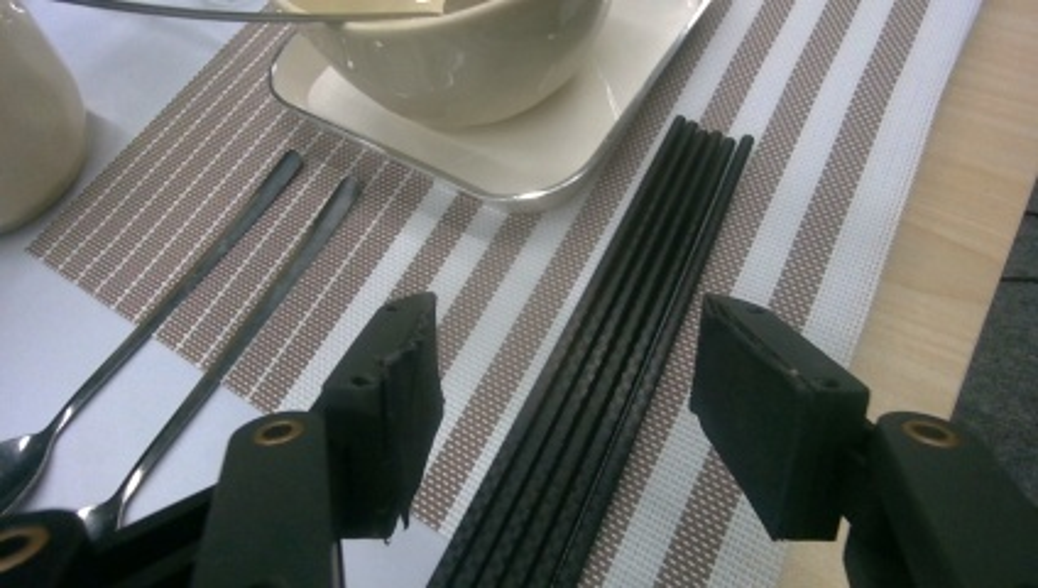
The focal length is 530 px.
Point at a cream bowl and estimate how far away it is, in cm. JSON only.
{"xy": [459, 67], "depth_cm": 15.4}
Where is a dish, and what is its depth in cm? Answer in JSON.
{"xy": [525, 160], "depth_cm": 19.7}
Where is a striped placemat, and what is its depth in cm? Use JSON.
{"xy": [811, 74], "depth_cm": 19.8}
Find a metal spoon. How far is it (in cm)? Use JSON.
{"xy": [101, 515], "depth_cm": 16.4}
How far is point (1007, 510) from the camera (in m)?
0.054
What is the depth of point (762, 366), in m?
0.079
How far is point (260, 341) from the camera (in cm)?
18.6
